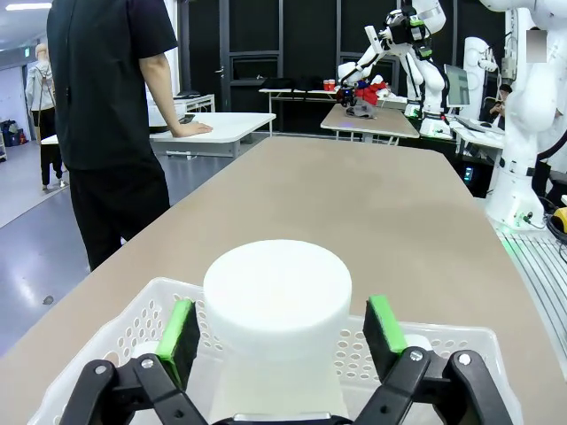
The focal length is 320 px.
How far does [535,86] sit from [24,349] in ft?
3.588

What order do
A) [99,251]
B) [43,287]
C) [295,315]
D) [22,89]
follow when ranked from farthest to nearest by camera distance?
[22,89], [43,287], [99,251], [295,315]

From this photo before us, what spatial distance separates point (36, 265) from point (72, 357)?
228.4 cm

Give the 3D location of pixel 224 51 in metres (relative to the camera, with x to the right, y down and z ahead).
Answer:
(-0.987, -2.874, 4.962)

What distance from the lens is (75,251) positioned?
6.749 feet

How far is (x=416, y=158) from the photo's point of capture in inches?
34.77

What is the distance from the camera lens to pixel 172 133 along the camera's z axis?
113.2 centimetres

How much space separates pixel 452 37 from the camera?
3.631 m

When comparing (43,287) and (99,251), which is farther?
(43,287)

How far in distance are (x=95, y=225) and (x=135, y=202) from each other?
198 mm

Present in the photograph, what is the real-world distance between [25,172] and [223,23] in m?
4.145

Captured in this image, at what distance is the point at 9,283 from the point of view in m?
1.635

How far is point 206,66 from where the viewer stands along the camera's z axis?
521.7cm

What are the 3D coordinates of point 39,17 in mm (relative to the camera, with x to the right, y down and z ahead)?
(-4416, -3666, 3723)

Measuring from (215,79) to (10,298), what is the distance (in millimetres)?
4863

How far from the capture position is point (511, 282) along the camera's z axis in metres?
0.364

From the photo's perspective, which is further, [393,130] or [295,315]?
[393,130]

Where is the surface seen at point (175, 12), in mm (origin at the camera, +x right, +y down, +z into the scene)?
(-1912, -3712, 4733)

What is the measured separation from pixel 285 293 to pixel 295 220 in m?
0.420

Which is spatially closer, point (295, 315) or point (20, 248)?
point (295, 315)

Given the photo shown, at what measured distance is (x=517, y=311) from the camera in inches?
12.24

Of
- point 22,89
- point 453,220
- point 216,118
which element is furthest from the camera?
point 22,89

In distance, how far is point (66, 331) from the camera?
0.283 metres
